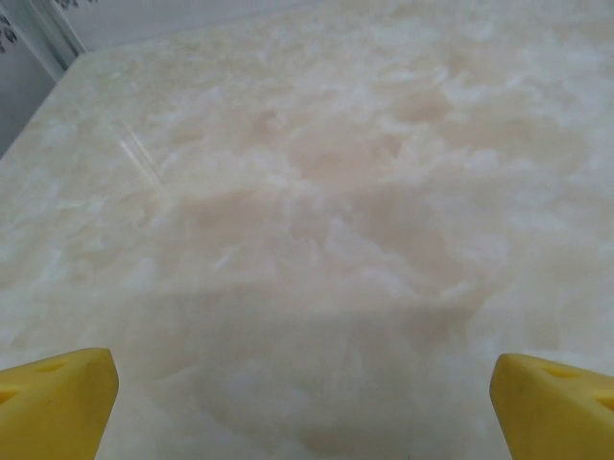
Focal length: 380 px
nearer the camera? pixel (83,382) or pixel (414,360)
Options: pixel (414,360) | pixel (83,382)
pixel (83,382)
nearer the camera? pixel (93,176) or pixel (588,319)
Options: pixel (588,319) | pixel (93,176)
pixel (588,319)
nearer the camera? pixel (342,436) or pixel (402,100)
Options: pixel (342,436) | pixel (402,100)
pixel (342,436)
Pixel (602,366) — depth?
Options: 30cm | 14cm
14cm
